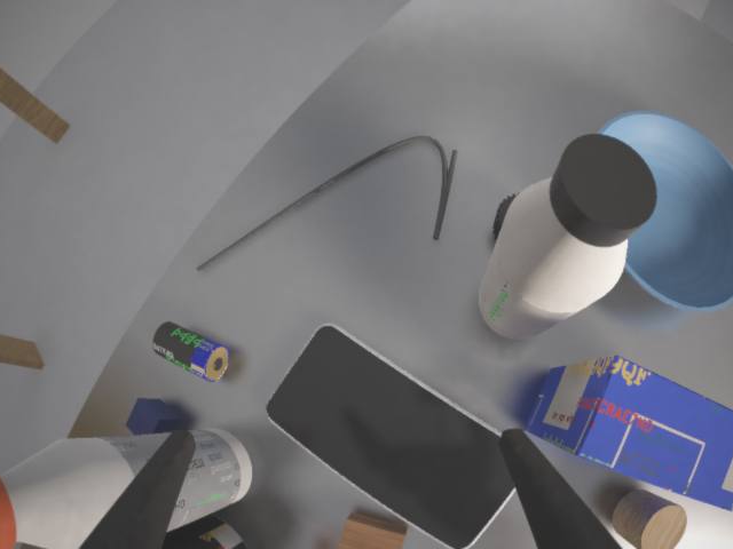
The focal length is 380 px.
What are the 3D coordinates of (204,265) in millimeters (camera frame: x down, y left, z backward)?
(-6, 120, -262)

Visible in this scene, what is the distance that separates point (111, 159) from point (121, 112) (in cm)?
38.3

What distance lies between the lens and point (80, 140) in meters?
1.889

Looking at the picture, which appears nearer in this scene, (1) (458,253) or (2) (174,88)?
(1) (458,253)

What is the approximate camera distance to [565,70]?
0.849 feet

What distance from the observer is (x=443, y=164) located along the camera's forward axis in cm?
24.8

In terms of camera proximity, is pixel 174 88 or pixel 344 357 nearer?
pixel 344 357

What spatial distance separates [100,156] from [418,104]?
7.425 feet

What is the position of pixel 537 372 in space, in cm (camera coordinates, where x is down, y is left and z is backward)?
(5.7, -10.1, -20.2)

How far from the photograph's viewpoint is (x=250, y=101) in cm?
160.0

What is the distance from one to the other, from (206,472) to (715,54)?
23.05 inches

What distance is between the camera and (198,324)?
0.831ft

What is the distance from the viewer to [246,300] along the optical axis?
251mm

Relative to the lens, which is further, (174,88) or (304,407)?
(174,88)

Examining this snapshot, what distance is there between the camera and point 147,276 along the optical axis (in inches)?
56.09

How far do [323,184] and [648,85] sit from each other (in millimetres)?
301

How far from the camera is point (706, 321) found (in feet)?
0.603

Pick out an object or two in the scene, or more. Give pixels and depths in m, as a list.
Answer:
- bottle (568, 238): 0.100 m
- battery (190, 351): 0.220 m
- phone (393, 437): 0.200 m
- box (646, 429): 0.105 m
- block (371, 533): 0.180 m
